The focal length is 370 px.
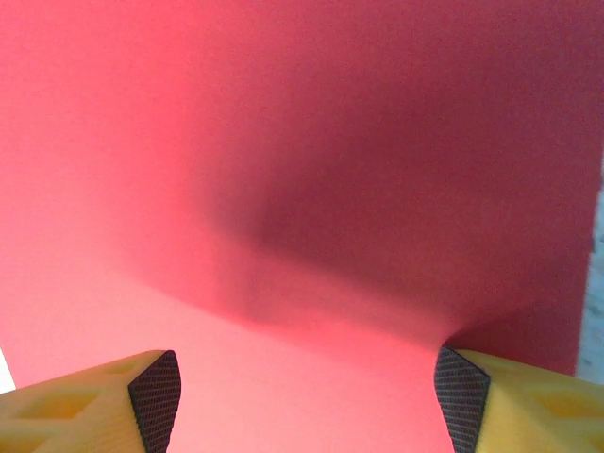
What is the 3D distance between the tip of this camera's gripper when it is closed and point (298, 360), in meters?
0.015

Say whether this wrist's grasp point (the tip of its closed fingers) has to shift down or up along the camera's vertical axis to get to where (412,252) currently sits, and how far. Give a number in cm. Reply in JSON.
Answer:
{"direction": "up", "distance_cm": 2.9}

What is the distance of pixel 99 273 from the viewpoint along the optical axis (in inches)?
4.71

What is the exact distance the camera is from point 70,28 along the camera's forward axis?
9.4 centimetres

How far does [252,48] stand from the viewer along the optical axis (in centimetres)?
8.2

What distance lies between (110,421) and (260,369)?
0.055m

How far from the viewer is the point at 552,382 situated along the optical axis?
6.9 cm

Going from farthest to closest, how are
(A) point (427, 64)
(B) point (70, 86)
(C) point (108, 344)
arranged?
(C) point (108, 344) > (B) point (70, 86) > (A) point (427, 64)

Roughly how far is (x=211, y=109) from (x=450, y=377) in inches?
3.34

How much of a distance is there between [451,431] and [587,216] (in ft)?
0.183

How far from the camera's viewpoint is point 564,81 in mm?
68

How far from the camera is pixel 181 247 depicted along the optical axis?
0.106 m

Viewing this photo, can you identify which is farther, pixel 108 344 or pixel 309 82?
pixel 108 344

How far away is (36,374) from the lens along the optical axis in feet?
0.482

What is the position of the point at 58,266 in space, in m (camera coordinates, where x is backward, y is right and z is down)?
(-0.124, -0.083, 0.012)

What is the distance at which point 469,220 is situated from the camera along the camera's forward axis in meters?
0.080

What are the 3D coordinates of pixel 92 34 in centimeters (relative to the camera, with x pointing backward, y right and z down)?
(-9.3, -5.3, -5.0)

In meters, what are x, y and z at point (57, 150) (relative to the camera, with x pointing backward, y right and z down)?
(-0.108, -0.073, -0.024)

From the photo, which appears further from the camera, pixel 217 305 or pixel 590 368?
pixel 217 305

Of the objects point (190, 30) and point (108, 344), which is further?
point (108, 344)

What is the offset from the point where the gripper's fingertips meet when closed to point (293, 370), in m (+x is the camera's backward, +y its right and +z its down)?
(-0.016, -0.004, 0.007)

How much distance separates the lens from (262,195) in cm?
9.3

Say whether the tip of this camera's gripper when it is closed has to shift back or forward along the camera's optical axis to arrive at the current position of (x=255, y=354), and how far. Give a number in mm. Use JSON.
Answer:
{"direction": "forward", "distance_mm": 18}

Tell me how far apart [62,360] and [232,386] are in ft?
0.237

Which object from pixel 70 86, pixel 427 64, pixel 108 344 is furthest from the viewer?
pixel 108 344

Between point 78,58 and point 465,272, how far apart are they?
111 millimetres

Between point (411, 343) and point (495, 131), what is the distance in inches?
2.12
